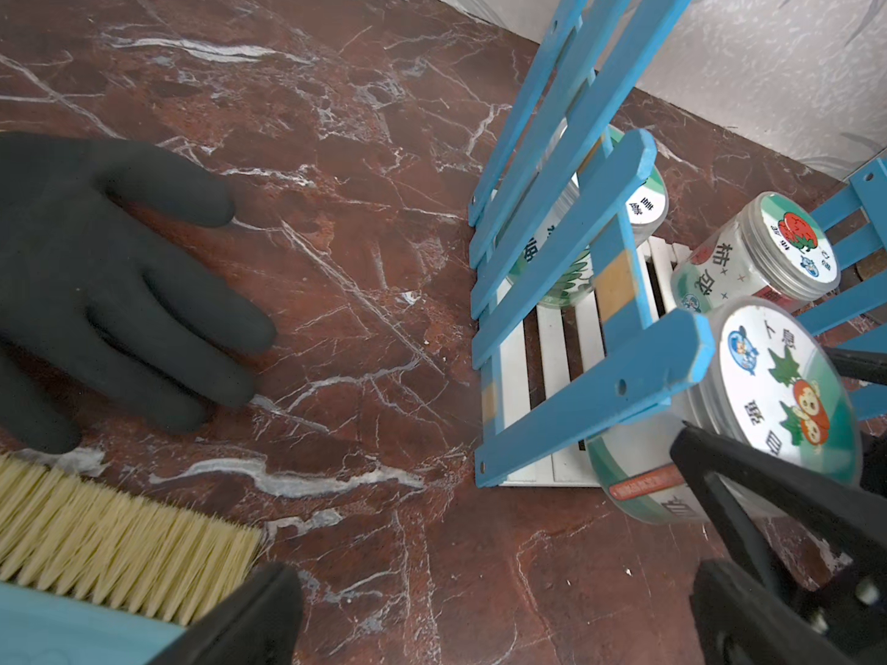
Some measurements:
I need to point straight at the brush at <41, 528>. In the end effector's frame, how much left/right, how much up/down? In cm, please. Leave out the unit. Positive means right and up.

-18.0, -4.4

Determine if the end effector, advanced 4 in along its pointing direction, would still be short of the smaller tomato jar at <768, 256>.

yes

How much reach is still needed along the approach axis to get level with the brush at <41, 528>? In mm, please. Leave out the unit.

52

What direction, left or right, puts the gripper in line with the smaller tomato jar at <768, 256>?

right

